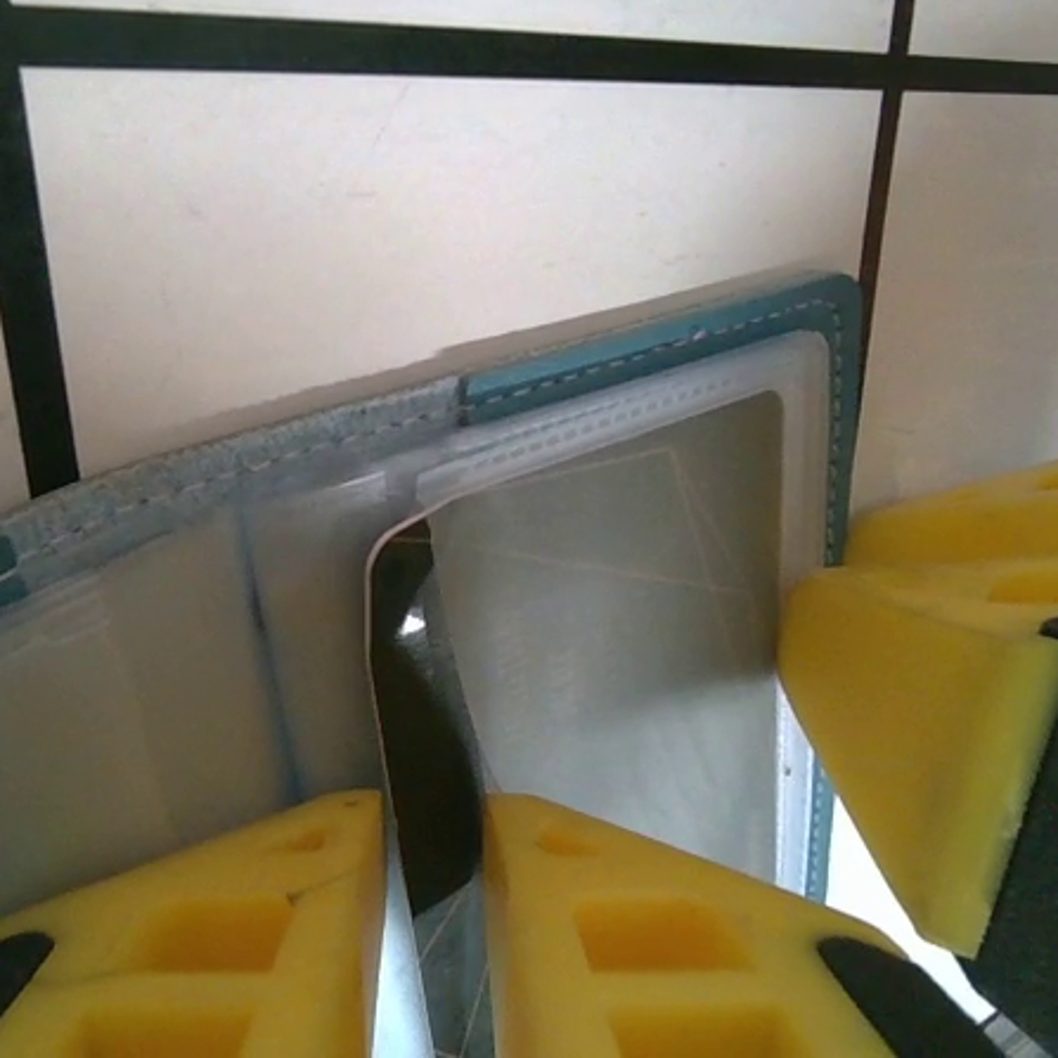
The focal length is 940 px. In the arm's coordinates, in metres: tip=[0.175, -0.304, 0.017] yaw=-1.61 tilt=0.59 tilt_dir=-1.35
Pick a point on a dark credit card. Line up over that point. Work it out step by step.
Dark credit card: at (422, 704)
Where the gripper would land: (416, 816)
Offset right in the image: about 0.002 m
Offset up in the image: about 0.012 m
Image right, in the arm's axes = (cos(yaw), sin(yaw)) = (cos(-1.61), sin(-1.61)) = (-0.039, -0.999)
Image up, in the arm's axes = (-sin(yaw), cos(yaw)) = (0.999, -0.039)
Move = offset right * image right + offset up * image up = 0.002 * (-0.039, -0.999) + 0.012 * (0.999, -0.039) = (0.012, -0.002) m
Goal = tip + move = (0.175, -0.304) + (0.012, -0.002) = (0.187, -0.306) m
Length of the move = sqrt(0.012^2 + (-0.002)^2) = 0.012 m
Lined up already (within 0.02 m)? 0.012 < 0.02, so yes
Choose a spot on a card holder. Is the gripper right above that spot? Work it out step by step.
Card holder: at (663, 353)
Where the gripper would land: (416, 816)
Offset right in the image: about 0.033 m
Offset up in the image: about 0.044 m
Image right, in the arm's axes = (cos(yaw), sin(yaw)) = (cos(-1.61), sin(-1.61)) = (-0.039, -0.999)
Image up, in the arm's axes = (-sin(yaw), cos(yaw)) = (0.999, -0.039)
Move = offset right * image right + offset up * image up = 0.033 * (-0.039, -0.999) + 0.044 * (0.999, -0.039) = (0.043, -0.035) m
Goal = tip + move = (0.175, -0.304) + (0.043, -0.035) = (0.218, -0.339) m
Length of the move = sqrt(0.043^2 + (-0.035)^2) = 0.055 m
Lined up (within 0.02 m)? 0.055 >= 0.02, so no
